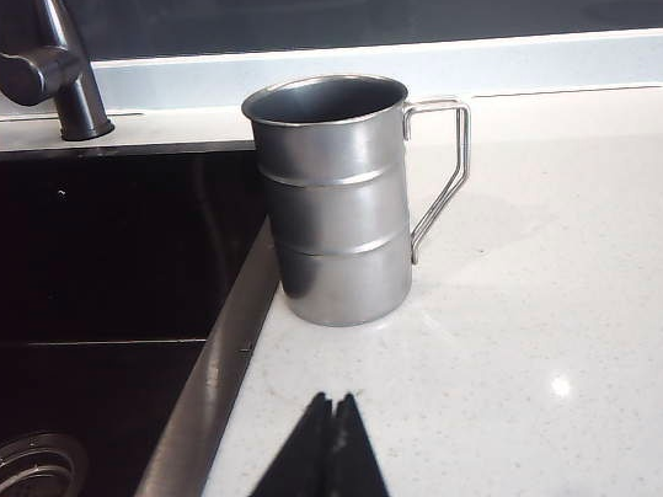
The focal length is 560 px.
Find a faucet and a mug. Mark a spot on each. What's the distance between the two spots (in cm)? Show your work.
Faucet: at (55, 71), depth ≈ 48.9 cm
Mug: at (331, 133), depth ≈ 22.4 cm
Difference across the image ≈ 28.0 cm
Depth difference = 48.9 - 22.4 = 26.5 cm
Total distance = sqrt(difference across the image^2 + depth difference^2) = sqrt(28.0^2 + 26.5^2) = 38.6 cm
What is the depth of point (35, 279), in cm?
51.9
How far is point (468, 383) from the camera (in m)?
0.236
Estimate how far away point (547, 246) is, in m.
0.326
